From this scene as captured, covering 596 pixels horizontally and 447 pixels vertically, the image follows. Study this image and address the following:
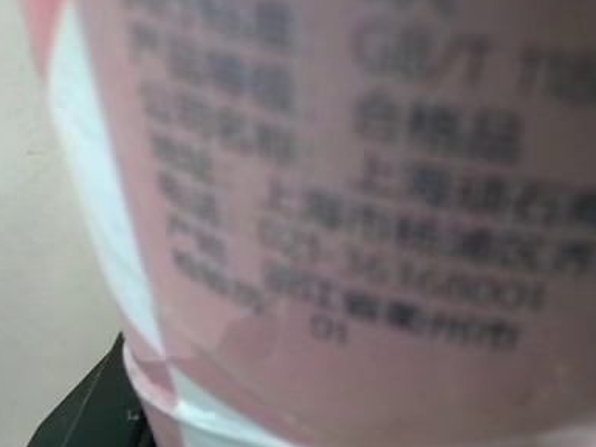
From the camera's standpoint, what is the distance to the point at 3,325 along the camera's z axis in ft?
0.359

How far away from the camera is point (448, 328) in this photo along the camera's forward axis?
0.149 feet

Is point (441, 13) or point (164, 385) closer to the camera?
point (441, 13)

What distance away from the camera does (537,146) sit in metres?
0.039

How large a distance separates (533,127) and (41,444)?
2.24 inches

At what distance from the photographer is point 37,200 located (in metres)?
0.116

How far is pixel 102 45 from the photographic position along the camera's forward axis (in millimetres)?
48

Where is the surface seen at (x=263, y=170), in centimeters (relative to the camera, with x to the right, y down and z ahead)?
(-0.2, -0.4, 4.5)

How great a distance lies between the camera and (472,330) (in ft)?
0.148

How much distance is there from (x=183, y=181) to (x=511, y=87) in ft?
0.084

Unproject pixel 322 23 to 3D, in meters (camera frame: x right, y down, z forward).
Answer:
(0.002, -0.013, 0.040)

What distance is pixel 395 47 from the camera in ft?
0.127

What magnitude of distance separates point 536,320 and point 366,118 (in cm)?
2.0

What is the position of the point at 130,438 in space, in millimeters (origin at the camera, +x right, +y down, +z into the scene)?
(-17, 22, 63)

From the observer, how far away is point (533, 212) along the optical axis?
0.133 feet

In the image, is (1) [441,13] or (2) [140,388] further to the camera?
(2) [140,388]

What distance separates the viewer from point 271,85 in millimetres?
43

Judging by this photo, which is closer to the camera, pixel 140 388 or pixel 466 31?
pixel 466 31
